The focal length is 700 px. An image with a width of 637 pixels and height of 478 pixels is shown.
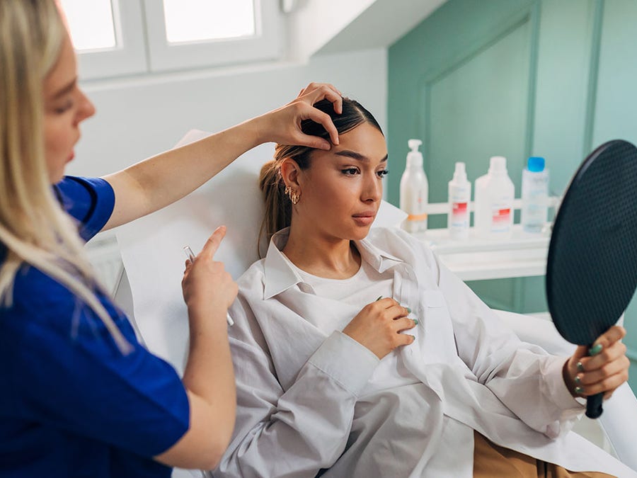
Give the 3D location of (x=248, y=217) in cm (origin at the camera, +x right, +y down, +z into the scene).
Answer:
(-14, -4, 141)

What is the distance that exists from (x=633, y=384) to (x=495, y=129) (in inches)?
36.4

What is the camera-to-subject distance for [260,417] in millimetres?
1083

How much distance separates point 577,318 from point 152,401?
474mm

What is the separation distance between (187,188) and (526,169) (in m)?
1.06

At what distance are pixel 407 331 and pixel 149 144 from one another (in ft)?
4.29

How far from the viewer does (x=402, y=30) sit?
7.97 ft

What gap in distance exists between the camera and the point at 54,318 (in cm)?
64

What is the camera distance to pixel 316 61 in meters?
2.42

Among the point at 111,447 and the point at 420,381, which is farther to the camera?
the point at 420,381

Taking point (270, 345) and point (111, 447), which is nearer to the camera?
point (111, 447)

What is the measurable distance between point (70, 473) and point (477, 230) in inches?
54.4

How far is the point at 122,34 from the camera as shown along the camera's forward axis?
224cm

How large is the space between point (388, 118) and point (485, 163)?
1.45 ft

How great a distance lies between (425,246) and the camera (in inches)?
53.8

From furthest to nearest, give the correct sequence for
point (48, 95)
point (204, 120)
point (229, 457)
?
point (204, 120)
point (229, 457)
point (48, 95)

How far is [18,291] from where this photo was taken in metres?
0.63

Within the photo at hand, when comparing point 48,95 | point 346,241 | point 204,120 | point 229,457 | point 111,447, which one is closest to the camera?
point 48,95

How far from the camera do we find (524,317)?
4.63 feet

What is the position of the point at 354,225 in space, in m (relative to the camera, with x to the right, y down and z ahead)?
(0.06, -0.02, 1.25)

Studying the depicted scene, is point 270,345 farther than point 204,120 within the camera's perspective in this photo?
No

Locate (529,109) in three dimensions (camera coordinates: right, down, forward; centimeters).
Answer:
(67, -41, 218)

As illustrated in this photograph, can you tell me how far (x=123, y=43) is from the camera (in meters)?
2.24
